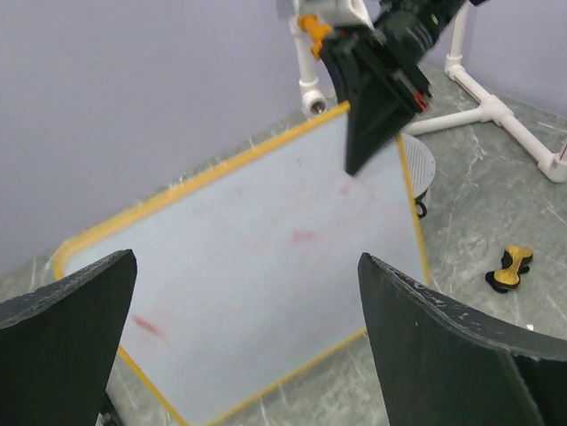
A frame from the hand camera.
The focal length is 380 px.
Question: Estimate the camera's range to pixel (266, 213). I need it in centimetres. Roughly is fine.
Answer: I'd estimate 37cm.

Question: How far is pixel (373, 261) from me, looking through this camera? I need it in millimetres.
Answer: Pixel (373, 261) sits about 134mm away.

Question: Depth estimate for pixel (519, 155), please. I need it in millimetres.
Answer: Approximately 720mm.

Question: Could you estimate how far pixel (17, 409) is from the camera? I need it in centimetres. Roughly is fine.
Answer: Depth: 7cm.

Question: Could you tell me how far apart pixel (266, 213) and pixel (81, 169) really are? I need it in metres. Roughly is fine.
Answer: About 0.49m, straight-line.

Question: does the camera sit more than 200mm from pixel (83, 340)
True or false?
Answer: false

